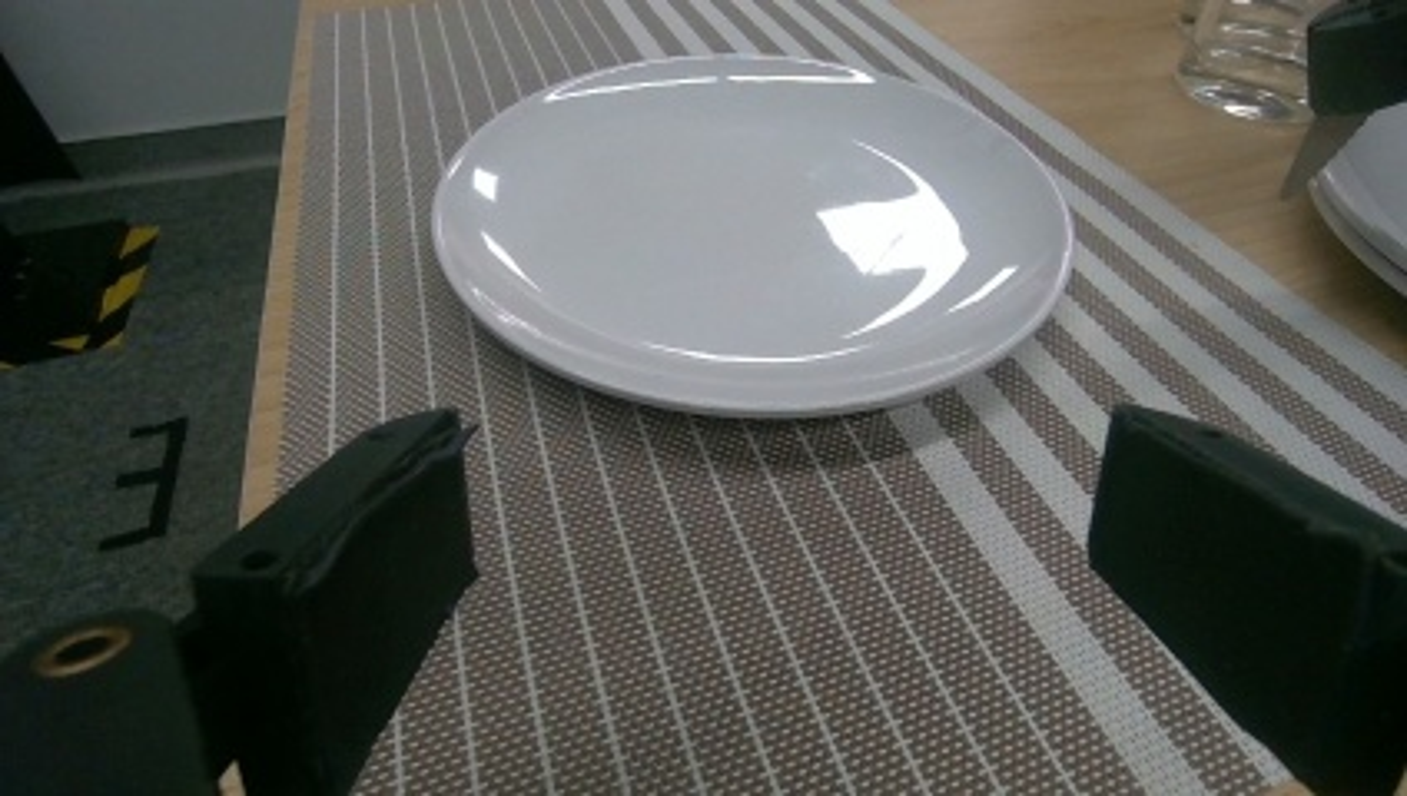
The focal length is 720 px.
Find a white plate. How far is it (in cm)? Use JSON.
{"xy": [748, 230], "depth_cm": 24.0}
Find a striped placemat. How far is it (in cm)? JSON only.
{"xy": [715, 562], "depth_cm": 16.1}
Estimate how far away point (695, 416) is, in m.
0.190
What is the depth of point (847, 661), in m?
0.146
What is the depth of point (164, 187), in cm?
135.4
